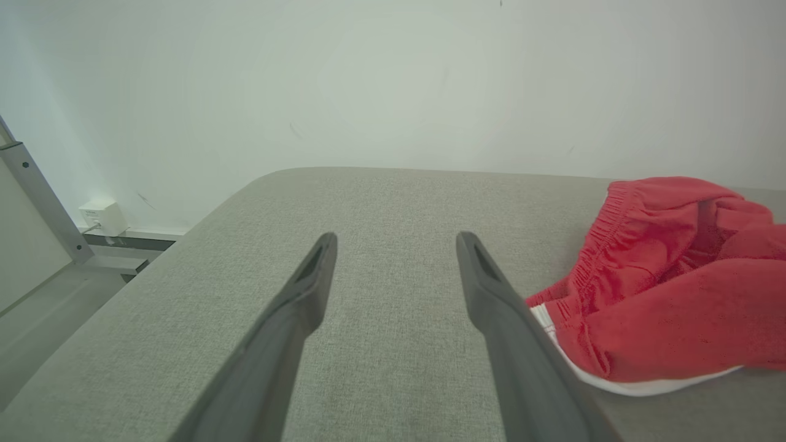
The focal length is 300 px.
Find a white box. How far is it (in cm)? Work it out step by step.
Pixel: (101, 217)
Endpoints: (94, 200), (115, 236)
Apparent size = sqrt((115 - 94)**2 + (236 - 200)**2) = 42 px
True size ~ 11.4 cm
Distance from the camera = focal length * true size / apparent size = 300 * 11.4 / 42 = 81.4 cm
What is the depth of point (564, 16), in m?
0.495
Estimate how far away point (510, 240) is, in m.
0.306
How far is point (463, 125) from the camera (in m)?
0.606
